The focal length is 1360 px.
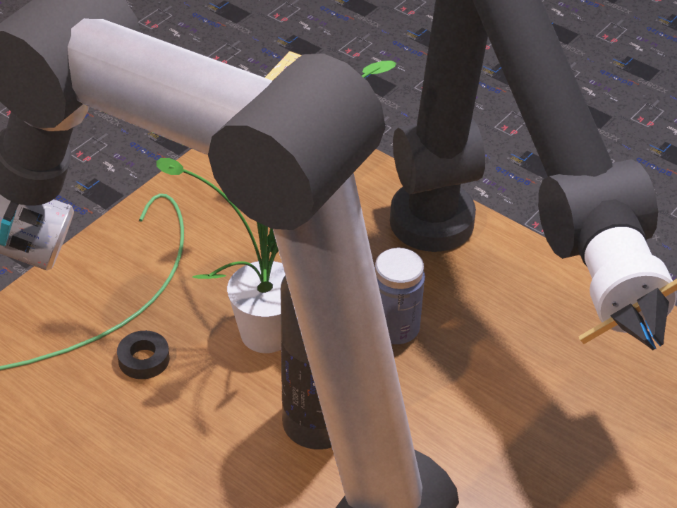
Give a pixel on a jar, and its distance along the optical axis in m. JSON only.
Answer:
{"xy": [400, 292], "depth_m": 1.660}

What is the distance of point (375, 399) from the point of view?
1.252 meters

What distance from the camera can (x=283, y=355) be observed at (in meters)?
1.534

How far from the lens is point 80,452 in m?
1.605

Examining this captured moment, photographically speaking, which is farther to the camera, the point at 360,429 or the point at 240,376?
the point at 240,376

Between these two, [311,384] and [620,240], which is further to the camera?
[311,384]

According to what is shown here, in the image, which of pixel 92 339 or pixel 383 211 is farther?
pixel 383 211

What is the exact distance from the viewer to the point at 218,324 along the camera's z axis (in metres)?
1.751

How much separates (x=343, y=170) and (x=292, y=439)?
606 millimetres

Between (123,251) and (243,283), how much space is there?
0.235 meters

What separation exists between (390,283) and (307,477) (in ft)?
0.834

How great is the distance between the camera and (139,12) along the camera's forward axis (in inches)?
130.24

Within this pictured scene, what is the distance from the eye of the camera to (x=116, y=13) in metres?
1.240

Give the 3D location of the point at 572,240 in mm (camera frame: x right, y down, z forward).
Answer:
(244, -14, 1417)

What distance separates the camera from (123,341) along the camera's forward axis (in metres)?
1.703

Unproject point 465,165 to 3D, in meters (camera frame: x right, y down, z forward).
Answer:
(0.166, -0.115, 1.769)

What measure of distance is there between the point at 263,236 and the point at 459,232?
0.336 metres

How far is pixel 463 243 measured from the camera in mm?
1860
